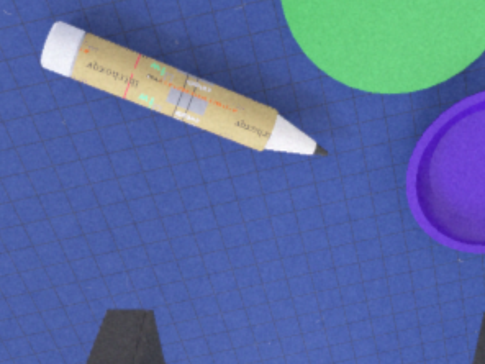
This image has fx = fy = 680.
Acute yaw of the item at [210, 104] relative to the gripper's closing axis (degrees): 26 degrees
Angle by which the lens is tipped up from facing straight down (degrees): 28 degrees
